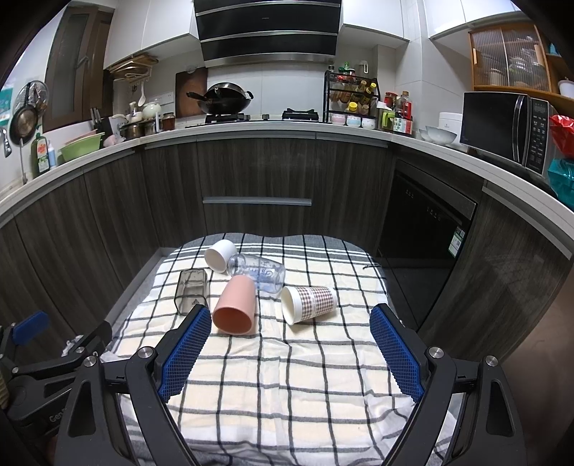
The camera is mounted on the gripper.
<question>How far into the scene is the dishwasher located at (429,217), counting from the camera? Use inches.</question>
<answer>about 26.5 inches</answer>
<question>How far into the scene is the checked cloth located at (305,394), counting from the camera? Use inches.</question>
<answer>about 11.1 inches</answer>
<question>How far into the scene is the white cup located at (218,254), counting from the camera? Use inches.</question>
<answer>about 19.7 inches</answer>
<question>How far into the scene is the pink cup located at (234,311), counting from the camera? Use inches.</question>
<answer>about 14.6 inches</answer>
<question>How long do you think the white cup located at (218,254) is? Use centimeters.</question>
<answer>about 8.5 centimeters</answer>
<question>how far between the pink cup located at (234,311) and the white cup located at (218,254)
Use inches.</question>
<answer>about 6.9 inches</answer>
